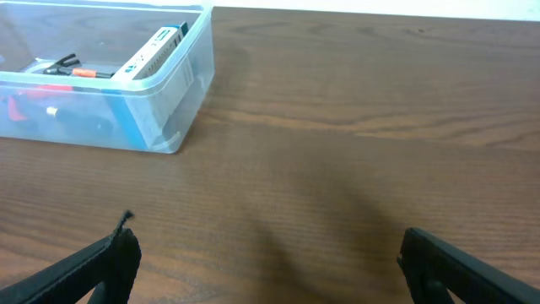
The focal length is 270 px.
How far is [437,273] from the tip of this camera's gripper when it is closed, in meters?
0.052

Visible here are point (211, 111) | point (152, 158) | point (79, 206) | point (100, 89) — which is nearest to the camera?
point (100, 89)

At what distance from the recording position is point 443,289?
0.079 m

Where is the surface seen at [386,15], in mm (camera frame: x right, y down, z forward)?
(234, -265, 532)

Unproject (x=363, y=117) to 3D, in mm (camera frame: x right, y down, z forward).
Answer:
(115, -40, 330)

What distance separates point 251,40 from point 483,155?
369 millimetres

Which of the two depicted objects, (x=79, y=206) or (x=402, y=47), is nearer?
(x=79, y=206)

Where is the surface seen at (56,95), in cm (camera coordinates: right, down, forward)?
(-18.9, -5.0, 24.3)

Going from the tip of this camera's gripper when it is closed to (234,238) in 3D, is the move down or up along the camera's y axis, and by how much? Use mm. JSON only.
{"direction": "down", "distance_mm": 39}

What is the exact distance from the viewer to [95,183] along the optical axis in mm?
269

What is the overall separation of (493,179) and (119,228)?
0.353 metres

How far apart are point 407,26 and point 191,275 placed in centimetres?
53.4

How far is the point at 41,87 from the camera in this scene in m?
0.237

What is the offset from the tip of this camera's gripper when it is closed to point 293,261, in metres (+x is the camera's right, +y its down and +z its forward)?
(0.021, 0.053, 0.122)

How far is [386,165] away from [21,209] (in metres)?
0.354

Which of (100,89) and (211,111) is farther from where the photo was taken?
(211,111)

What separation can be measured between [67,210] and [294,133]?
23.6 cm

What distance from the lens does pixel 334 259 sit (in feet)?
0.711

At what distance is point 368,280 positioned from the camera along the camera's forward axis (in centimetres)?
20.6

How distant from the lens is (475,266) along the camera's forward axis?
0.068 m

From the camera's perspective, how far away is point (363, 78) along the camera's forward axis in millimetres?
385

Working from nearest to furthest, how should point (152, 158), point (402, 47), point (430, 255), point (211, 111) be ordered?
point (430, 255)
point (152, 158)
point (211, 111)
point (402, 47)

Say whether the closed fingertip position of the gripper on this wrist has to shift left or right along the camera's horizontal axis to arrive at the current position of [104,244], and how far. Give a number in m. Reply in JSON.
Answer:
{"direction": "left", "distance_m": 0.047}

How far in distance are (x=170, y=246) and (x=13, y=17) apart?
1.340 feet

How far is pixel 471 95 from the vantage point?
0.357 metres

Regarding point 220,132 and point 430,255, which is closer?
point 430,255

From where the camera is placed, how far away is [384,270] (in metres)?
0.210
